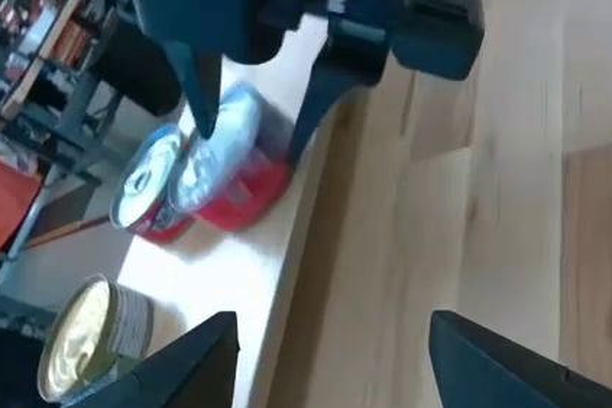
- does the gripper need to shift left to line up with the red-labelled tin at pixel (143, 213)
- Yes
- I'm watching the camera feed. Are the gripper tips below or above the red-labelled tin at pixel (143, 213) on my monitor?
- In the camera image, the gripper tips are below the red-labelled tin at pixel (143, 213).
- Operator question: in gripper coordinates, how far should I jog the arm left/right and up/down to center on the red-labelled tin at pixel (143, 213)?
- Move 0.115 m to the left and 0.028 m down.
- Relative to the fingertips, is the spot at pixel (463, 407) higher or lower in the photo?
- The spot at pixel (463, 407) is lower in the photo.
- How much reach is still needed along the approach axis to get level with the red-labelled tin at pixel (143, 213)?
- That'd be 0.213 m.
